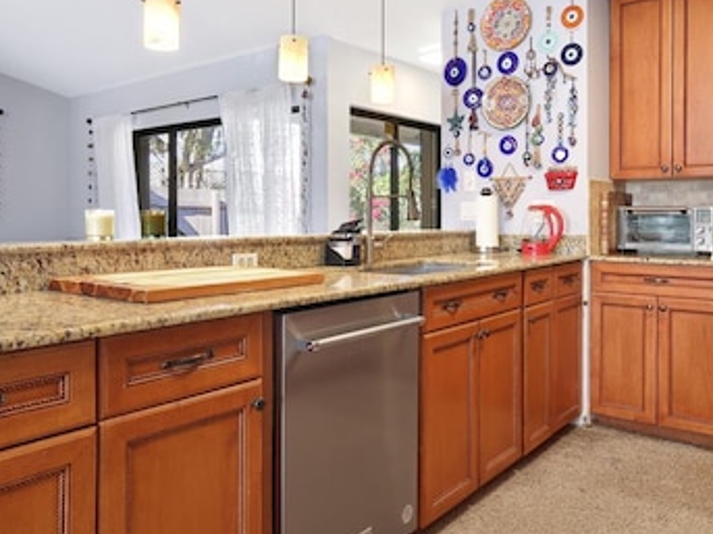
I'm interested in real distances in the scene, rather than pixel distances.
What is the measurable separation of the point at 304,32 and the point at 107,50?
6.30 ft

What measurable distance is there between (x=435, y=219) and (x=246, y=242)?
3.71 meters

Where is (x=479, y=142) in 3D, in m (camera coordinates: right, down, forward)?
(0.71, -0.72, 3.58)

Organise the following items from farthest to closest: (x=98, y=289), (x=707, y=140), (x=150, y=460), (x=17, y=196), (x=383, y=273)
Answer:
(x=17, y=196) > (x=707, y=140) > (x=383, y=273) > (x=98, y=289) > (x=150, y=460)

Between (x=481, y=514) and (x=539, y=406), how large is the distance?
66cm

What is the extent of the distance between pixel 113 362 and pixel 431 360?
1108 millimetres

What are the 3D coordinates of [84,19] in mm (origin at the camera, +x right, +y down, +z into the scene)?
(-2041, -1859, 4641)

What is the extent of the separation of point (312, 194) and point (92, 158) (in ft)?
9.65

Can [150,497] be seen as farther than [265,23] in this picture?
No

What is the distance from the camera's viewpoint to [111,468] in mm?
1173

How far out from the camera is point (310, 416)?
1.59 m

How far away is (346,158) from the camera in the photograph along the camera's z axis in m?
4.61

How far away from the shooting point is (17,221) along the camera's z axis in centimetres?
610

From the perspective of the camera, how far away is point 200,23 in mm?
4500

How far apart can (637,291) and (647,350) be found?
0.29m

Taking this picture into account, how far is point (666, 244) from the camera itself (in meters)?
3.16

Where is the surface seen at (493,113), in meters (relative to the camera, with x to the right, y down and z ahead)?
(0.78, -0.88, 3.50)

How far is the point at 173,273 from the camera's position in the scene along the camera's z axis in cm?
183

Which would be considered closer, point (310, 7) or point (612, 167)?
point (612, 167)

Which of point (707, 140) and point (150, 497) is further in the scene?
point (707, 140)

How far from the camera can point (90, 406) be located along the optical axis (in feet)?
3.75

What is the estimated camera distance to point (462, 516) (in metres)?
2.25

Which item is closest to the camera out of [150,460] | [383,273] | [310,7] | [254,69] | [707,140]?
[150,460]
